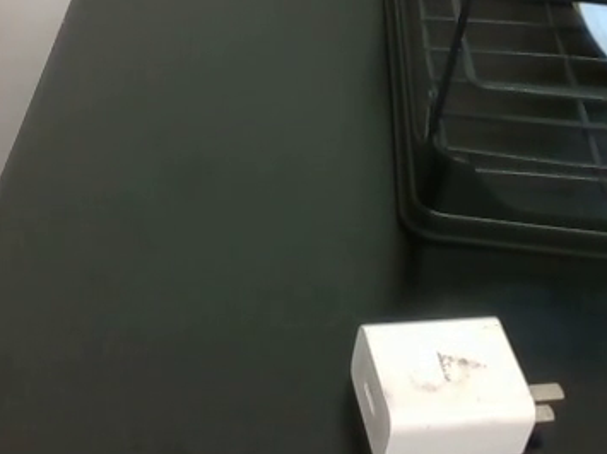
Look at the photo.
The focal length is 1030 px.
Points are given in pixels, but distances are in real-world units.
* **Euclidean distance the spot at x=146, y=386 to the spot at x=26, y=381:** 4.3 centimetres.
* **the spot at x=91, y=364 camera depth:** 38.9 centimetres.
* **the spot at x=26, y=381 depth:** 38.0 centimetres.
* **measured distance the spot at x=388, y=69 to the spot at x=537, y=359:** 21.5 centimetres.
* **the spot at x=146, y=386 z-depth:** 38.4 centimetres.
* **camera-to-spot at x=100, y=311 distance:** 41.0 centimetres.
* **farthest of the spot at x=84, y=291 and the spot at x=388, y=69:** The spot at x=388, y=69.
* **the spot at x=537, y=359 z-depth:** 41.6 centimetres.
